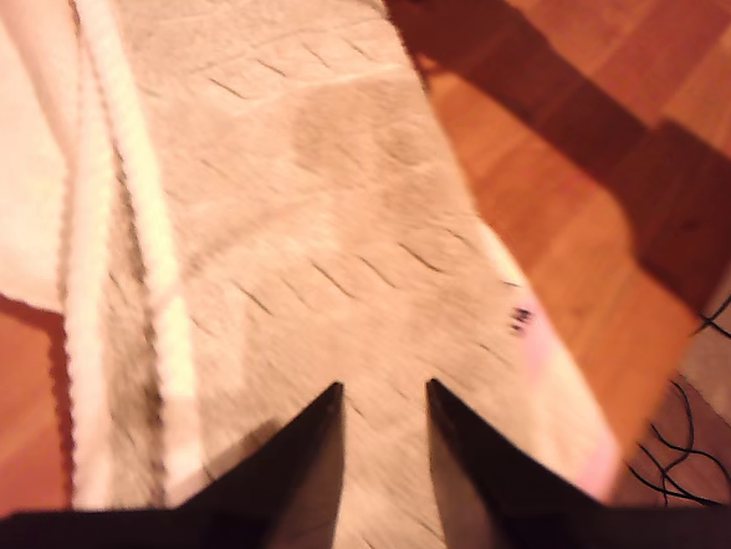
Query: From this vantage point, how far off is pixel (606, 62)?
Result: Seen from the camera, pixel (606, 62) lies at a depth of 31.9 cm.
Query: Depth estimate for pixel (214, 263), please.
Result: The distance between the lens and pixel (214, 263) is 20.3 cm.
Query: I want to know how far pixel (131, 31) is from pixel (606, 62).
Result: A string stretched from pixel (131, 31) to pixel (606, 62) would measure 24.9 cm.
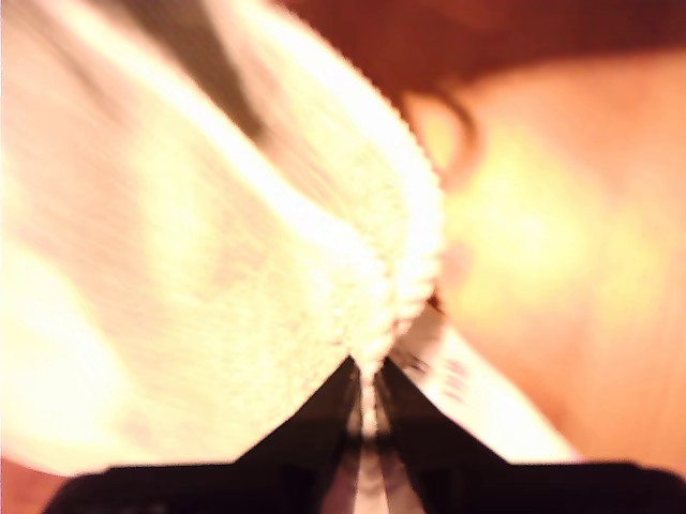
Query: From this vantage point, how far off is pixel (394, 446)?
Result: Seen from the camera, pixel (394, 446) lies at a depth of 9.4 cm.
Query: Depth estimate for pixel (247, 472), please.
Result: The distance between the lens and pixel (247, 472) is 5.7 cm.
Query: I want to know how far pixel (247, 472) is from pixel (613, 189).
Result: A string stretched from pixel (247, 472) to pixel (613, 189) would measure 21.0 cm.
